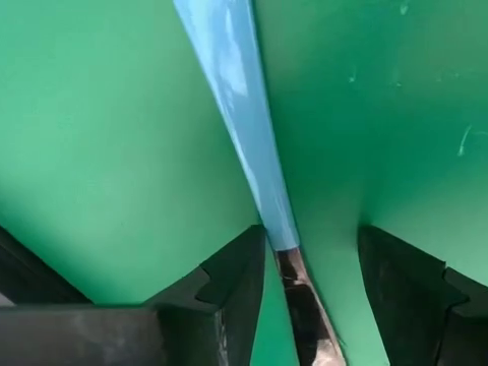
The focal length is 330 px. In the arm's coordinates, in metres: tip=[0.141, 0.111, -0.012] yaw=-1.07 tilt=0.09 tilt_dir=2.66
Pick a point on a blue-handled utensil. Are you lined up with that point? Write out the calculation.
Blue-handled utensil: at (248, 122)
Where the gripper would land: (316, 242)
Offset right in the picture ≈ -0.021 m
Offset up in the picture ≈ 0.041 m
Picture right, in the arm's axes = (cos(yaw), sin(yaw)) = (cos(-1.07), sin(-1.07)) = (0.480, -0.877)
Picture up, in the arm's axes = (-sin(yaw), cos(yaw)) = (0.877, 0.480)
Move = offset right × picture right + offset up × picture up = -0.021 × (0.480, -0.877) + 0.041 × (0.877, 0.480) = (0.026, 0.038) m
New position = tip + move = (0.141, 0.111) + (0.026, 0.038) = (0.167, 0.149) m
Length of the move = √(0.026² + 0.038²) = 0.046 m
Lined up (within 0.02 m)? 0.046 ≥ 0.02, so no
